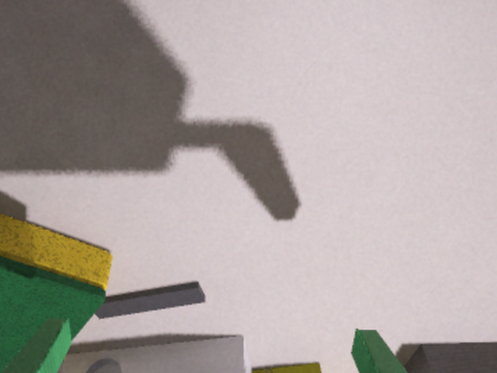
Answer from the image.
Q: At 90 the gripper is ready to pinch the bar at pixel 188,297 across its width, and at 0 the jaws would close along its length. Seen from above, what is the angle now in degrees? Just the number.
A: 16
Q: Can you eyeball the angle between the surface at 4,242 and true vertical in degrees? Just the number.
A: 1
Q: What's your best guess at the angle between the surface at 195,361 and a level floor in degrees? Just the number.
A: 90
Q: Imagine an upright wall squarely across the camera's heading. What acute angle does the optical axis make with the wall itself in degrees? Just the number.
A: 42
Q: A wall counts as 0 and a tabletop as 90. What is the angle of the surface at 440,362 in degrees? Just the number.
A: 0
